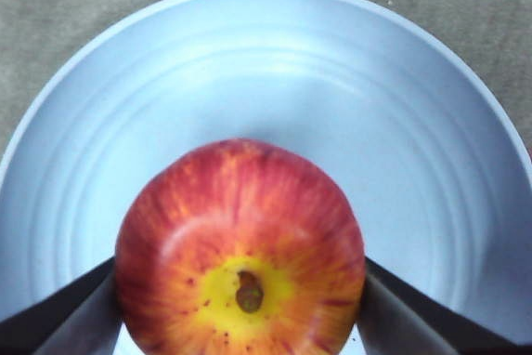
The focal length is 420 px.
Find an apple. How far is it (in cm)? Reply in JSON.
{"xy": [240, 256], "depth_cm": 9.6}
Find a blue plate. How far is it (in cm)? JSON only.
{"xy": [310, 70], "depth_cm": 17.9}
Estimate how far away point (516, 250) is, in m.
0.152
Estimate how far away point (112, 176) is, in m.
0.179
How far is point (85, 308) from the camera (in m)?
0.097
